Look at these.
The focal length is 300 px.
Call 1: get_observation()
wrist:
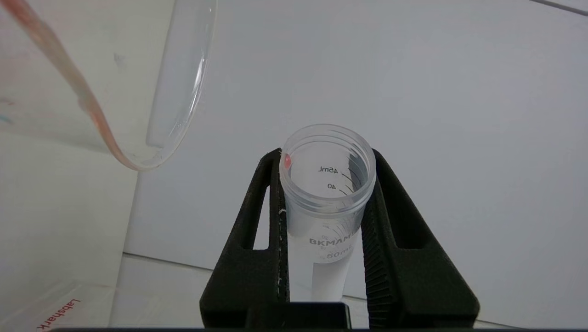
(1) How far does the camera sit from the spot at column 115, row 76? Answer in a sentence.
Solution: The estimated depth of the spot at column 115, row 76 from the camera is 9.6 inches.
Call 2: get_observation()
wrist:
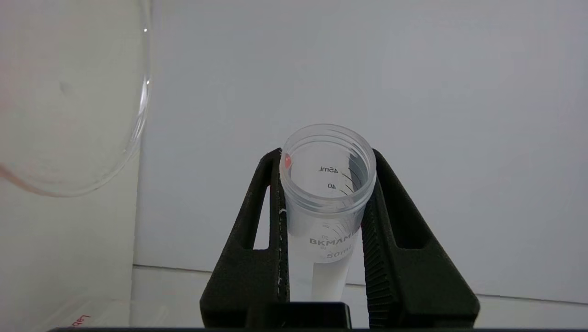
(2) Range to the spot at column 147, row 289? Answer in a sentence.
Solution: Looking through the camera, the spot at column 147, row 289 is about 14.0 inches away.
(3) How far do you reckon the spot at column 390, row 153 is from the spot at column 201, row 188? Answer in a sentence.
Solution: The actual distance between the spot at column 390, row 153 and the spot at column 201, row 188 is close to 8.8 inches.
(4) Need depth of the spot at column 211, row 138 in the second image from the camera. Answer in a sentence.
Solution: The z-distance from the camera to the spot at column 211, row 138 in the second image is 13.5 inches.
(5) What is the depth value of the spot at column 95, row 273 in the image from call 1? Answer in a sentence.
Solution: Seen from the camera, the spot at column 95, row 273 in the image from call 1 lies at a depth of 10.9 inches.
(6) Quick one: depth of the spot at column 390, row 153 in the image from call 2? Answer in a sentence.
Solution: Looking through the camera, the spot at column 390, row 153 in the image from call 2 is about 13.7 inches away.
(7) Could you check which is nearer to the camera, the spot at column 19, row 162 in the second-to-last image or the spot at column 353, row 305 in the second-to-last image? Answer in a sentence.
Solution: Looking at the spot at column 19, row 162 in the second-to-last image and the spot at column 353, row 305 in the second-to-last image, what sits nearer the lens is the spot at column 19, row 162 in the second-to-last image.
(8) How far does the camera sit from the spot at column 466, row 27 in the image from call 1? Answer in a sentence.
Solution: In camera coordinates, the spot at column 466, row 27 in the image from call 1 has a depth of 13.8 inches.
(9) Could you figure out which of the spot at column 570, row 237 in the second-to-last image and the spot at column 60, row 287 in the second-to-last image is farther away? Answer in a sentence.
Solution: As for the spot at column 570, row 237 in the second-to-last image and the spot at column 60, row 287 in the second-to-last image, the farther away is the spot at column 570, row 237 in the second-to-last image.
